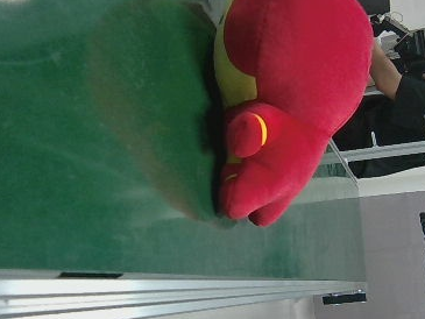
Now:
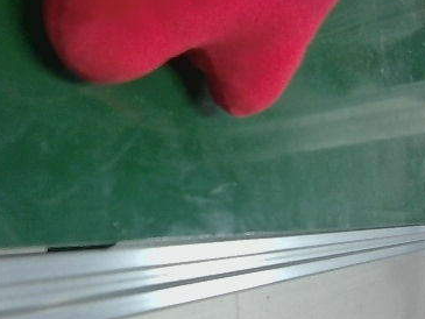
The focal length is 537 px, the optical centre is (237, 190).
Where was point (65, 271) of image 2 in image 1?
[104, 285]
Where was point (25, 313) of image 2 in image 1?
[88, 307]
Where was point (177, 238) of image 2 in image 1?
[152, 271]
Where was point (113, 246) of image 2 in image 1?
[124, 273]
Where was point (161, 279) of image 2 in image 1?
[143, 297]
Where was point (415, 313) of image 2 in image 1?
out of view
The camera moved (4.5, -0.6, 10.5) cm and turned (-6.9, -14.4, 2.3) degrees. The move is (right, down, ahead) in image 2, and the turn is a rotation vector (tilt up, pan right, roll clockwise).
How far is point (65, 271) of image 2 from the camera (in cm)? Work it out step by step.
Match in image 1: (104, 285)
Lens distortion: small
Without the rotation = (104, 285) rotated by (6.9, 14.4, -2.3) degrees = (245, 220)
Parallax in x = 245 - 65 = 180 px
Pixels from centre = 245 - 237 = 8 px
Depth = (focal length * move right - pixels from centre * move ahead) / parallax = (537 * 4.5 - 8 * 10.5) / 180 = (2416.5 - 84) / 180 = 2332.5 / 180 = 13.0 cm
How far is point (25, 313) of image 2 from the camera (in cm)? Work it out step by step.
Match in image 1: (88, 307)
Lens distortion: small
Without the rotation = (88, 307) rotated by (6.9, 14.4, -2.3) degrees = (231, 240)
Parallax in x = 231 - 25 = 206 px
Pixels from centre = 231 - 237 = -6 px
Depth = (focal length * move right - pixels from centre * move ahead) / parallax = (537 * 4.5 - (-6) * 10.5) / 206 = (2416.5 - (-63)) / 206 = 2479.5 / 206 = 12.0 cm
